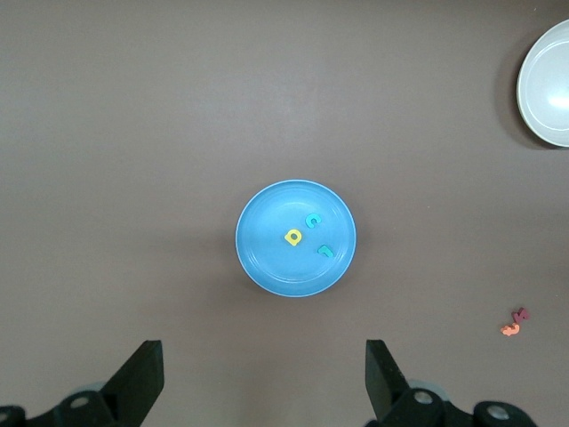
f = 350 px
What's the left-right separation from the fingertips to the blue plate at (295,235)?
My estimate is 24 mm to the right.
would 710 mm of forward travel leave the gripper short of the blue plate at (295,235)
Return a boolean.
false
